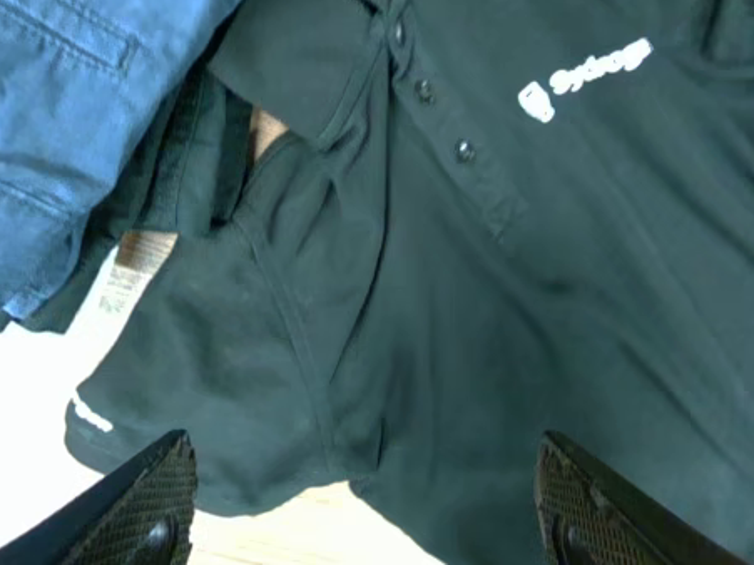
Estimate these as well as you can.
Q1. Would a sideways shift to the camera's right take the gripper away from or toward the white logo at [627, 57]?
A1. Toward.

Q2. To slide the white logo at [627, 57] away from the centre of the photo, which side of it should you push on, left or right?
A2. Left.

